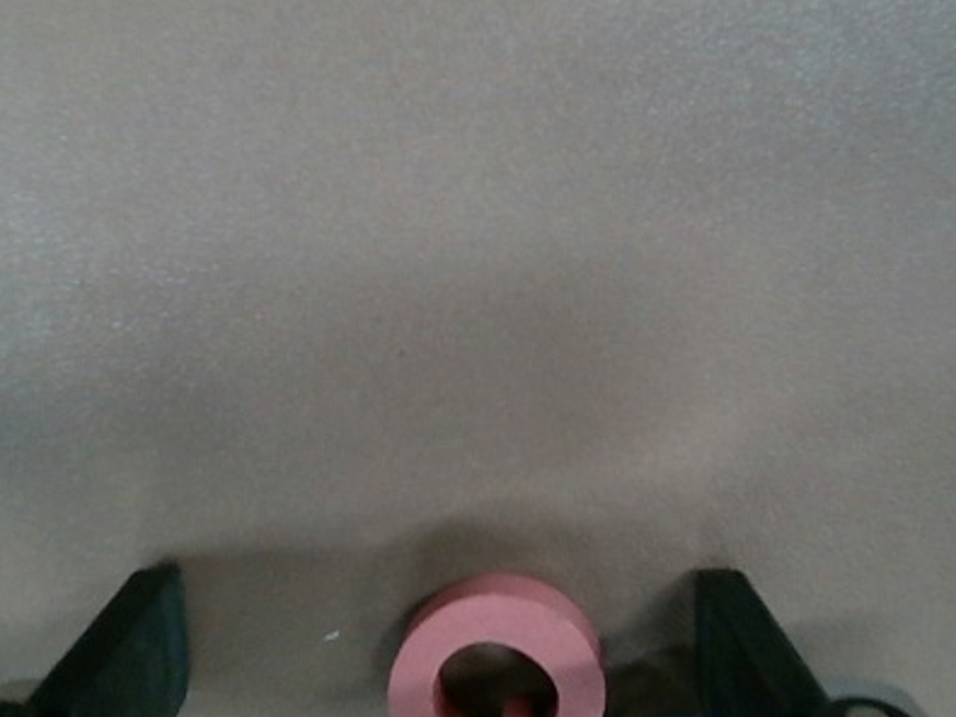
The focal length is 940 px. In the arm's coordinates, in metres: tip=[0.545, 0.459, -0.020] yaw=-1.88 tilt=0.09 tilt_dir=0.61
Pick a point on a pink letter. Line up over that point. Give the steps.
Pink letter: pixel (497, 681)
Where the gripper would land: (439, 587)
Gap right in the picture ≈ 0.011 m
Gap up in the picture ≈ -0.008 m
Picture right, in the arm's axes = (cos(yaw), sin(yaw)) = (cos(-1.88), sin(-1.88)) = (-0.304, -0.953)
Picture up, in the arm's axes = (-sin(yaw), cos(yaw)) = (0.953, -0.304)
Move = gap right × picture right + gap up × picture up = 0.011 × (-0.304, -0.953) + (-0.008) × (0.953, -0.304) = (-0.011, -0.008) m
Target = tip + move = (0.545, 0.459) + (-0.011, -0.008) = (0.534, 0.451) m
Length of the move = √((-0.011)² + (-0.008)²) = 0.014 m
Lined up before the move (within 0.02 m)? 0.014 < 0.02, so yes
